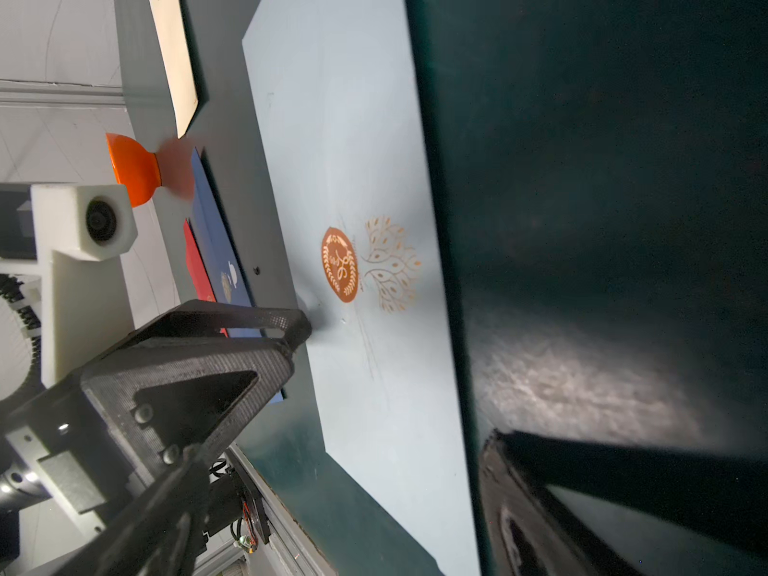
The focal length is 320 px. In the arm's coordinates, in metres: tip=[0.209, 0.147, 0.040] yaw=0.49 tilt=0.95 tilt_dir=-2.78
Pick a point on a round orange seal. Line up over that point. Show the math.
Round orange seal: at (339, 258)
Going straight down, the gripper lands at: (424, 413)
Gap right in the picture ≈ -0.051 m
Gap up in the picture ≈ 0.041 m
Picture right, in the arm's axes = (cos(yaw), sin(yaw)) = (cos(0.49), sin(0.49)) = (0.882, 0.471)
Picture up, in the arm's axes = (-sin(yaw), cos(yaw)) = (-0.471, 0.882)
Move = gap right × picture right + gap up × picture up = -0.051 × (0.882, 0.471) + 0.041 × (-0.471, 0.882) = (-0.064, 0.012) m
Goal = tip + move = (0.209, 0.147) + (-0.064, 0.012) = (0.145, 0.159) m
Length of the move = √((-0.064)² + 0.012²) = 0.065 m
Lined up to begin with (within 0.02 m)? 0.065 ≥ 0.02, so no
